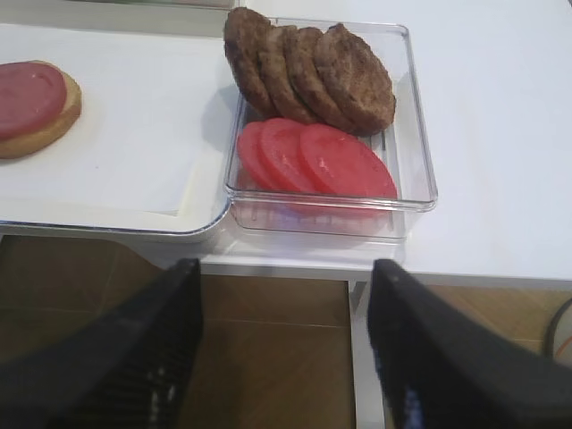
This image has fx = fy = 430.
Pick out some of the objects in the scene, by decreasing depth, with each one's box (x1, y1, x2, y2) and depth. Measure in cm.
1. clear plastic container: [225, 19, 437, 241], 35.8 cm
2. white tray: [0, 23, 238, 240], 34.4 cm
3. brown burger patty: [314, 24, 395, 134], 34.3 cm
4. red tomato slice: [0, 63, 67, 139], 33.9 cm
5. brown burger patty: [284, 28, 356, 132], 32.5 cm
6. brown burger patty: [223, 7, 277, 117], 31.5 cm
7. brown burger patty: [258, 26, 319, 124], 31.2 cm
8. red tomato slice: [299, 124, 398, 198], 30.1 cm
9. red tomato slice: [259, 118, 316, 193], 29.8 cm
10. red tomato slice: [237, 122, 279, 190], 29.2 cm

